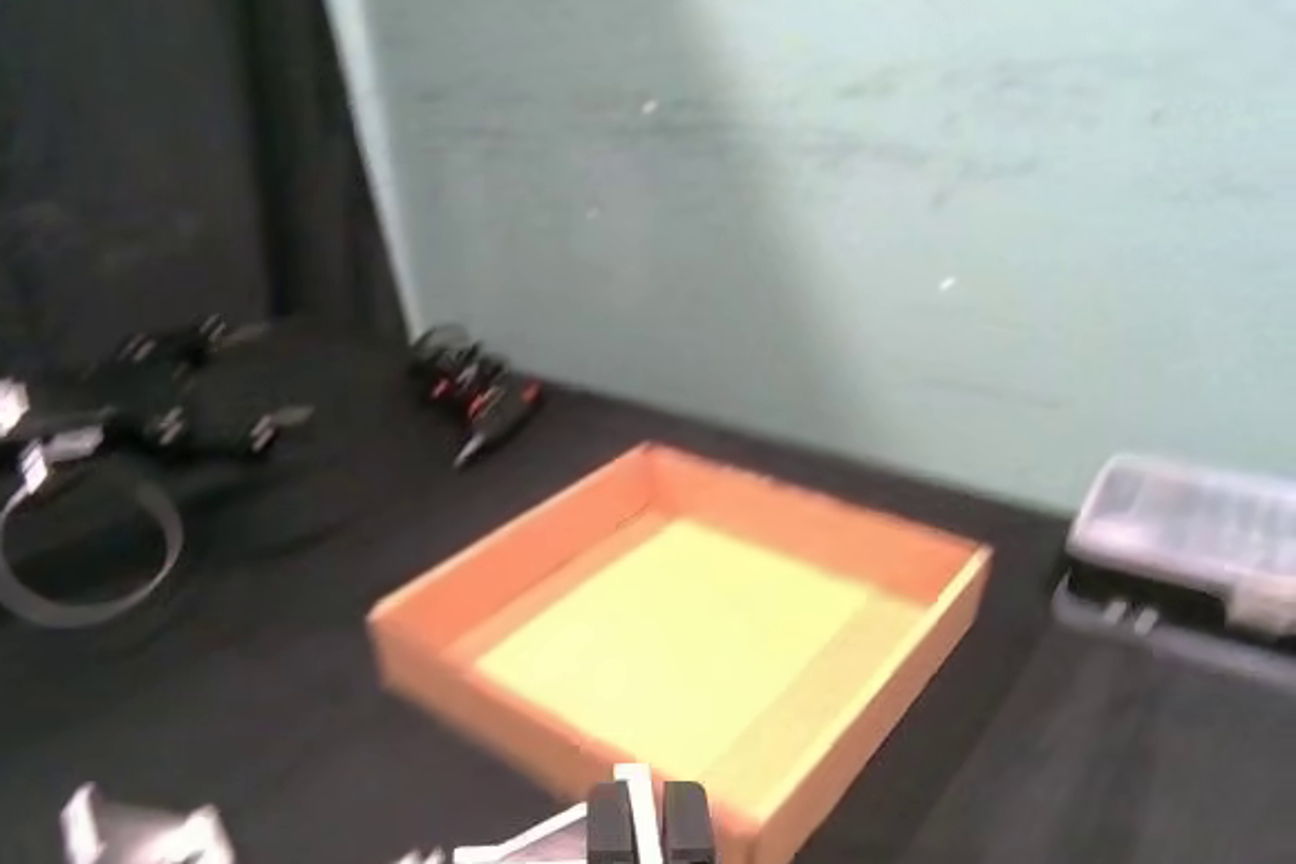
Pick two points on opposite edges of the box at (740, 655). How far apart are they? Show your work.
True size ≈ 20.7 cm
Opposite edges: (481, 539), (893, 725)
Apparent size = sqrt((893 - 481)^2 + (725 - 539)^2) = 452 px
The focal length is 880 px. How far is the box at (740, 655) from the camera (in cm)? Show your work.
Distance from the camera = focal length * true size / apparent size = 880 * 20.7 / 452 = 40.3 cm
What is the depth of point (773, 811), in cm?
27.8
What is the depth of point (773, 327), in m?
0.889
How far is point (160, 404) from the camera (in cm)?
43.2
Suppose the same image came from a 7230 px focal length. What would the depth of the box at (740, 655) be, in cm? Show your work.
Distance from the camera = focal length * true size / apparent size = 7230 * 20.7 / 452 = 331.1 cm
